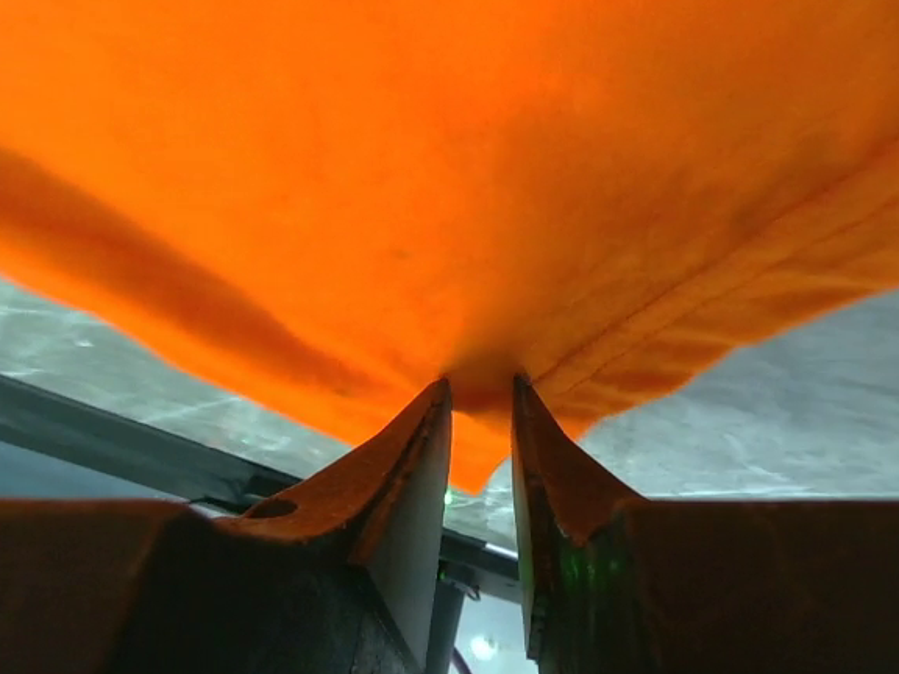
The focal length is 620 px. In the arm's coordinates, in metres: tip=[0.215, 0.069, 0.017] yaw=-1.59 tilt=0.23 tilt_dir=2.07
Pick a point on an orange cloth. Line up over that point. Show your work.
Orange cloth: at (344, 178)
Spot straight below the gripper: (480, 391)
Offset right in the image ≈ -0.020 m
Offset up in the image ≈ 0.064 m
Image right, in the arm's axes = (cos(yaw), sin(yaw)) = (cos(-1.59), sin(-1.59)) = (-0.019, -1.000)
Image up, in the arm's axes = (-sin(yaw), cos(yaw)) = (1.000, -0.019)
Move = offset right · image right + offset up · image up = -0.020 · (-0.019, -1.000) + 0.064 · (1.000, -0.019) = (0.064, 0.019) m
Goal = tip + move = (0.215, 0.069) + (0.064, 0.019) = (0.279, 0.088) m
Distance to move = √(0.064² + 0.019²) = 0.067 m
Lined up before moving (within 0.02 m)? 0.067 ≥ 0.02, so no
